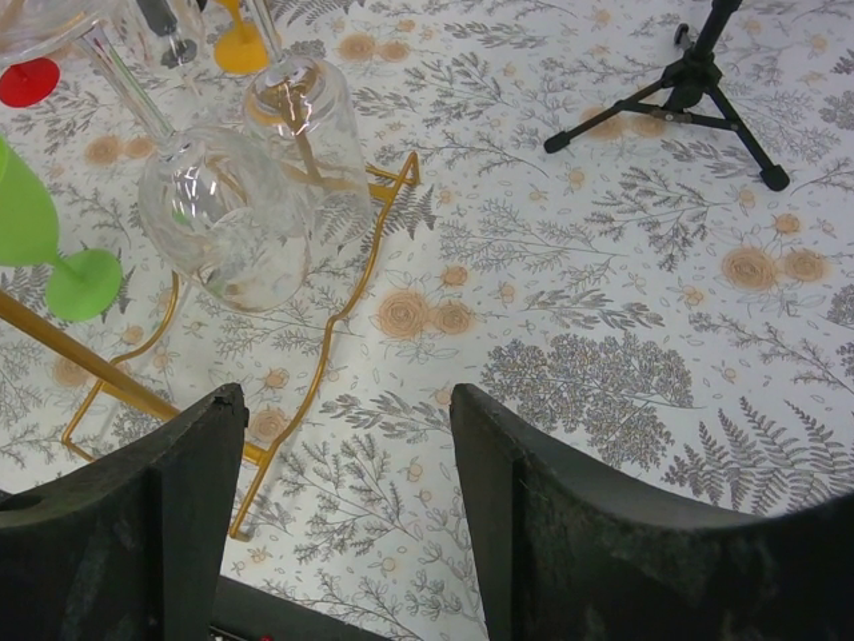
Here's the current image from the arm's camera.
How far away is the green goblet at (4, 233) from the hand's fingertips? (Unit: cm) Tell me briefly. Approximately 35.5 centimeters.
